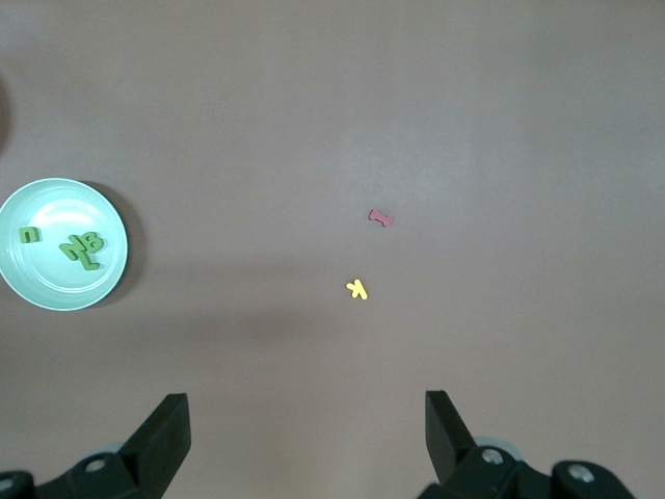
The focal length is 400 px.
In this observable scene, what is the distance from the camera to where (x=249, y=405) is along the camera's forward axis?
2.024ft

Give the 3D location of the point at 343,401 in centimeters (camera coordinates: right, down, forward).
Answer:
(1.3, 23.2, 61.7)

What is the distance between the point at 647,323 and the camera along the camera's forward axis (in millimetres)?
605

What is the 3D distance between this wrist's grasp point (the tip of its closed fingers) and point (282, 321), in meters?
0.45

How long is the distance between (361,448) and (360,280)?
0.880 feet

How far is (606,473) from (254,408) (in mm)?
587

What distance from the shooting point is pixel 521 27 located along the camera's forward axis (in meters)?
0.55

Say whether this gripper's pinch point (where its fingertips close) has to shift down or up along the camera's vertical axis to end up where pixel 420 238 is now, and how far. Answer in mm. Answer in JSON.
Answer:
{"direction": "up", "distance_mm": 78}

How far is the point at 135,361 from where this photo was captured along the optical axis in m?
0.61

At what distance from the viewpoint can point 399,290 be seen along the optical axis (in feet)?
1.96

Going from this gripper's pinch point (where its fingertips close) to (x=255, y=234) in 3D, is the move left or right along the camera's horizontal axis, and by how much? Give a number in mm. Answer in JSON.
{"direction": "left", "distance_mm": 105}

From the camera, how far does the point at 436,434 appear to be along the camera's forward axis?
0.13 metres

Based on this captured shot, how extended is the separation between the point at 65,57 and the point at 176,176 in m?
0.22

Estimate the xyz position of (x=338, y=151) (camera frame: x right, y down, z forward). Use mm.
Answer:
(4, -142, 572)

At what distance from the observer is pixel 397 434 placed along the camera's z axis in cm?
62.4

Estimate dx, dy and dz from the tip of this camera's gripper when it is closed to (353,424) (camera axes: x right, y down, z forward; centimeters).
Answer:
(4.0, 21.0, 45.8)

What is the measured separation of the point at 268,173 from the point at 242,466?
45.6 centimetres

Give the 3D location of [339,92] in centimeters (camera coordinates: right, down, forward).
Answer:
(0.6, -22.3, 56.2)

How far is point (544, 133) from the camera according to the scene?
22.50 inches

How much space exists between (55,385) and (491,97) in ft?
2.54

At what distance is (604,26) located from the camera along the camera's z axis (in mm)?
555

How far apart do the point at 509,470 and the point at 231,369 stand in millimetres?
563
